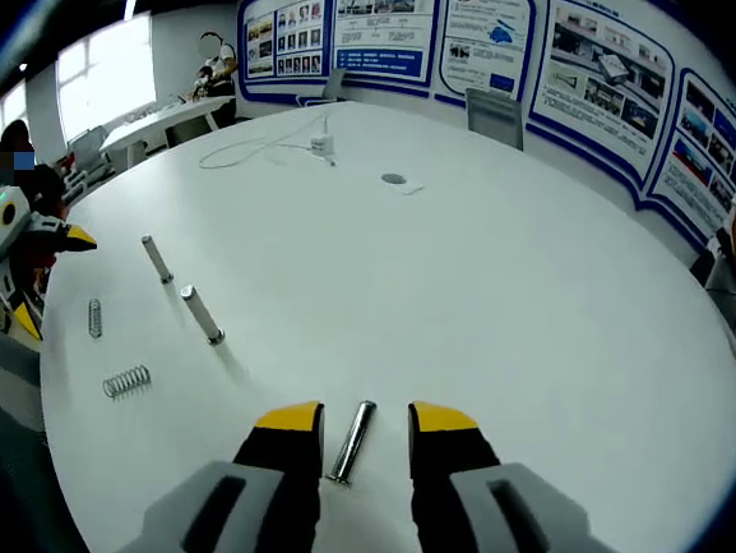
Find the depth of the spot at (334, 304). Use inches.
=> Somewhere near 8.9 in.
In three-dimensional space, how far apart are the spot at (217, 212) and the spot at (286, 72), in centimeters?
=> The distance is about 352.7 cm.
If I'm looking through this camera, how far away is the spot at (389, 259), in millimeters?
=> Approximately 271 mm.
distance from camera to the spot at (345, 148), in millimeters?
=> 510 mm, roughly.
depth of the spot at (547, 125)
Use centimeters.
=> The spot at (547, 125) sits about 132.9 cm away.
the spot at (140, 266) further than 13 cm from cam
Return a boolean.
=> True
